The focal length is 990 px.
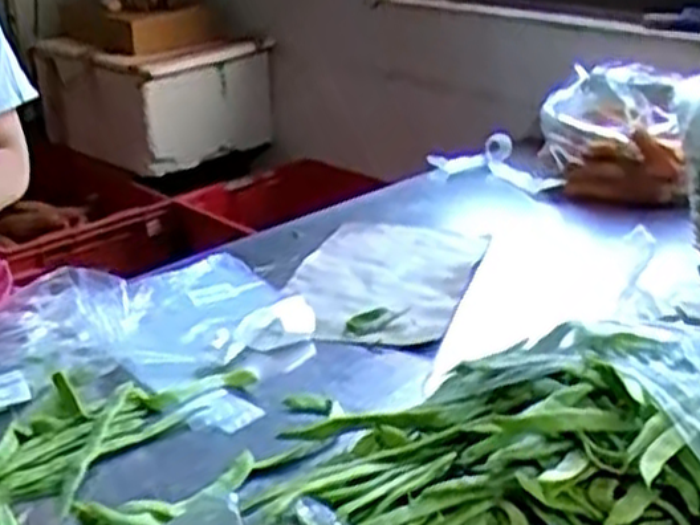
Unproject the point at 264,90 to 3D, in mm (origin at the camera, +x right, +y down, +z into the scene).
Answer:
(-236, -473, 2719)

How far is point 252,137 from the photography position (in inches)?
112.88

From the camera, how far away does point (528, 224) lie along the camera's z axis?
4.981 ft

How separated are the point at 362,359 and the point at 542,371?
312 millimetres

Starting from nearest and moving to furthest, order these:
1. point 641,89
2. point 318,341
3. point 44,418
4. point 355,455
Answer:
point 355,455
point 44,418
point 318,341
point 641,89

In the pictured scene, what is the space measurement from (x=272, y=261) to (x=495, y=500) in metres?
0.660

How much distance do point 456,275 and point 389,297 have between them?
0.323 feet

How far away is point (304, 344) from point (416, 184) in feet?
1.750

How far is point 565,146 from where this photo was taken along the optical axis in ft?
5.460

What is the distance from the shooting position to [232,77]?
2.458m

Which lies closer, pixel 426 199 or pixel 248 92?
pixel 426 199

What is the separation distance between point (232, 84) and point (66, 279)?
4.850 feet

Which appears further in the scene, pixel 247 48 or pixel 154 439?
pixel 247 48

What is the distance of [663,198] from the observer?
1.546 metres

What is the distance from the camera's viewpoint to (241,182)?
224.8 centimetres

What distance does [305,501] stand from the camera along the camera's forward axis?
0.808 metres

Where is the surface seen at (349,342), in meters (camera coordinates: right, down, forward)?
(-0.001, 0.096, 1.186)

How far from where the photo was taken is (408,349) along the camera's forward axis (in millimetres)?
1178

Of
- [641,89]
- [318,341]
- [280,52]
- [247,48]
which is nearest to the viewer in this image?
[318,341]

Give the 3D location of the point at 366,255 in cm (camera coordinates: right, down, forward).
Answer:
(2.4, -1.0, 140.3)

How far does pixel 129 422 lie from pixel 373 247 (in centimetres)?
51.4

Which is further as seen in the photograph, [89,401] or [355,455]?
[89,401]

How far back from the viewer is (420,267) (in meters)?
1.329
